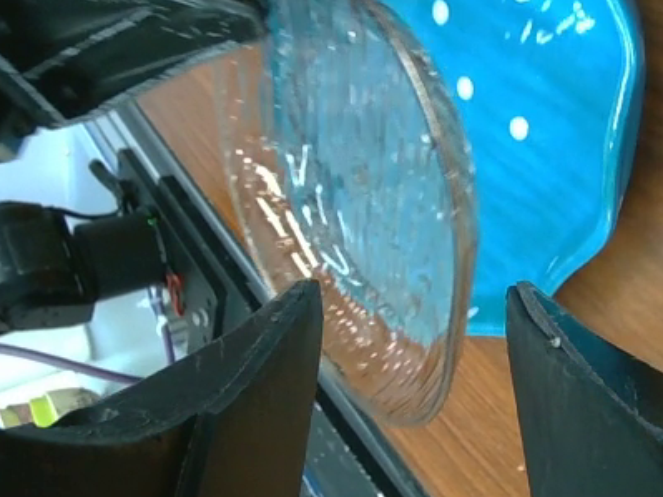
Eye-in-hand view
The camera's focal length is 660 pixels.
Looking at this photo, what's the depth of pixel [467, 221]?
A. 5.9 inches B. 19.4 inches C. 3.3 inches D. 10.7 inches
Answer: A.
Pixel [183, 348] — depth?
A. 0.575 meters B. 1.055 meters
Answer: A.
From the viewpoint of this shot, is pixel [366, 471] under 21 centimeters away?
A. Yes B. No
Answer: B.
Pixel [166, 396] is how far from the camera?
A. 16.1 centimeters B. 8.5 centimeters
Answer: B.
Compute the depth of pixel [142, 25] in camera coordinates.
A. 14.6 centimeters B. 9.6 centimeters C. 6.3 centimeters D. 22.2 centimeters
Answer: D.
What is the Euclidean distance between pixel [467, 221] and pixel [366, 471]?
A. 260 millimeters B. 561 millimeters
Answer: A.
